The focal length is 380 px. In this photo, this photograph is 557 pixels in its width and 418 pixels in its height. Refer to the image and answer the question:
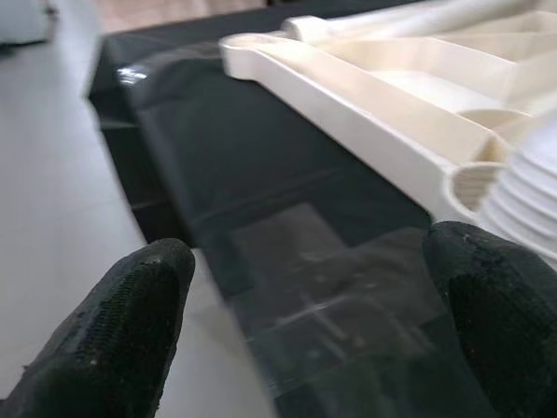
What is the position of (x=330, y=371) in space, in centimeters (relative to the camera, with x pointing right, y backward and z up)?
(2.2, -15.3, -6.7)

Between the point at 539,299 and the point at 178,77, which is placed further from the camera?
the point at 178,77

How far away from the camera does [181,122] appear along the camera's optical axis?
1.144 feet

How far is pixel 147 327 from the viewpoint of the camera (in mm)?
73

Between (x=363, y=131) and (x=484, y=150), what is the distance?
0.079 m

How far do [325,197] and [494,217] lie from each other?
0.104 meters

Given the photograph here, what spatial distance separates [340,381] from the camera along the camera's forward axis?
149 millimetres

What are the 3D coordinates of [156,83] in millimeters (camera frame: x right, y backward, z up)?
(-140, -432, 144)

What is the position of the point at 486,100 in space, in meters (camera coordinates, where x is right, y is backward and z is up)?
(0.171, -0.302, 0.089)

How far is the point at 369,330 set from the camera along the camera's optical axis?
164 mm

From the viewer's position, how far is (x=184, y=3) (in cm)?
116.4

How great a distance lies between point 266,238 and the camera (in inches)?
8.57

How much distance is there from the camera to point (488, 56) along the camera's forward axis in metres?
0.333

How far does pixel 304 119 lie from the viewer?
32.3cm

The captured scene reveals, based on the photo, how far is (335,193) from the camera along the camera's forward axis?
24.4cm

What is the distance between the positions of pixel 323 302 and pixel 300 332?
1.8cm

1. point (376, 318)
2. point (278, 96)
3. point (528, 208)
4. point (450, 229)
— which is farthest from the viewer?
point (278, 96)

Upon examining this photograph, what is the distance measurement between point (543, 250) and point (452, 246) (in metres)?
0.077

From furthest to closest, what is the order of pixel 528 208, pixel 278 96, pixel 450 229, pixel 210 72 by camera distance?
1. pixel 210 72
2. pixel 278 96
3. pixel 528 208
4. pixel 450 229

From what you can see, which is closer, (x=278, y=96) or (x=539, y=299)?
(x=539, y=299)

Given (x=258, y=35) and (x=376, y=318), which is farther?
(x=258, y=35)

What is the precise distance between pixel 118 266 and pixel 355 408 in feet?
0.354
